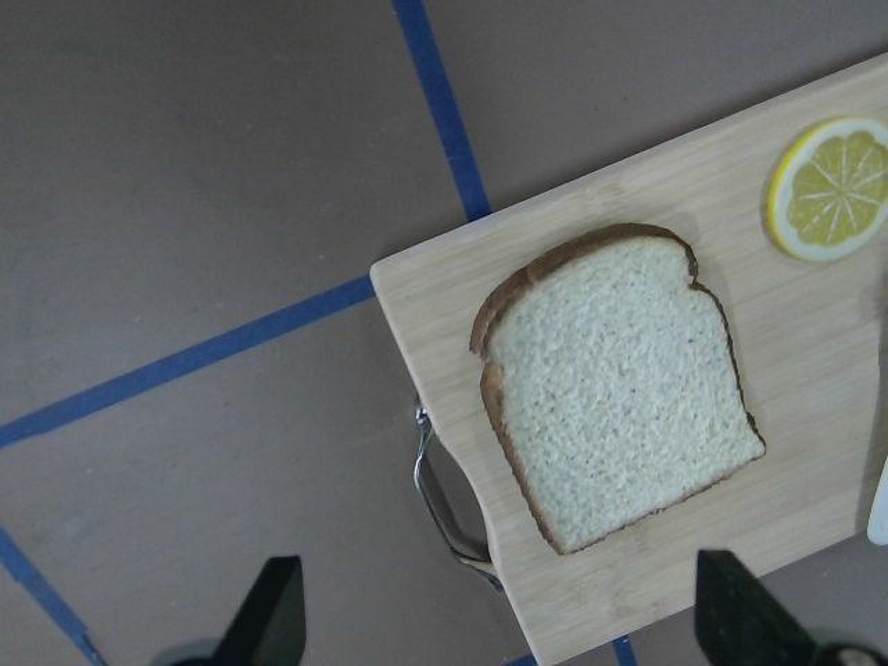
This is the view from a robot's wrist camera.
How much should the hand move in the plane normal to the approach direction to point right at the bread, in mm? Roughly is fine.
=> 56 mm to the right and 20 mm up
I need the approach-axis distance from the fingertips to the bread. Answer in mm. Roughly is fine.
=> Roughly 110 mm
